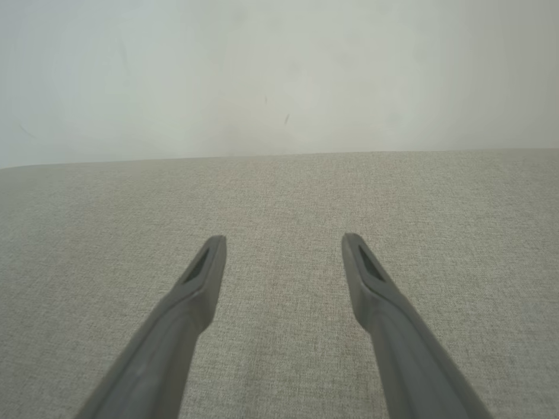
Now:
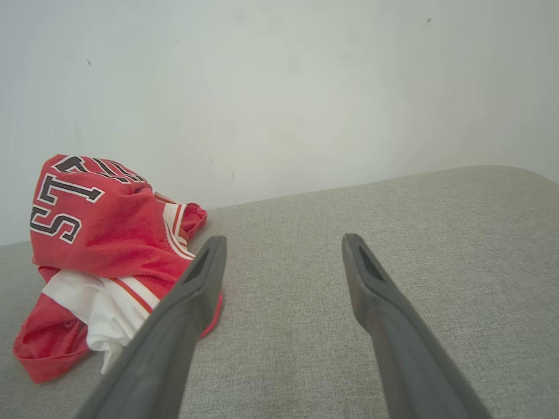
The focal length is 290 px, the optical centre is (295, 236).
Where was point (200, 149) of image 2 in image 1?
[256, 82]
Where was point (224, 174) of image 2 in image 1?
[279, 116]
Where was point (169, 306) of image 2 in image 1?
on the gripper
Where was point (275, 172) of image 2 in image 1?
[339, 121]
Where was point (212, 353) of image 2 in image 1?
[271, 343]
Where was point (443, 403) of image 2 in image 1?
on the gripper
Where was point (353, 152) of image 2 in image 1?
[437, 109]
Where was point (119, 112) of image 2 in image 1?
[170, 25]
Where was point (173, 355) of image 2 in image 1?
on the gripper
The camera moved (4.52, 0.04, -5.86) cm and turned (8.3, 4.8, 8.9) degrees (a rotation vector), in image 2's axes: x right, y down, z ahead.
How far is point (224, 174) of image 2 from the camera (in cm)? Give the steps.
Same point in image 1: (279, 116)
Lens distortion: small
With the camera's turn undone = (279, 116) rotated by (-8.3, -4.8, -8.9) degrees = (241, 167)
Parallax in x = 241 − 224 = 17 px
Pixels from centre = 241 − 295 = -54 px
Depth = (focal length × move right − pixels from centre × move ahead) / parallax = (290 × 4.52 − (-54) × (-5.86)) / 17 = (1310.8 − 316.44) / 17 = 994.36 / 17 = 58.5 cm
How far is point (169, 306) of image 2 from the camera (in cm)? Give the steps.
Same point in image 1: it moves with the camera, so can't triangulate
Depth ≈ 7.8 cm
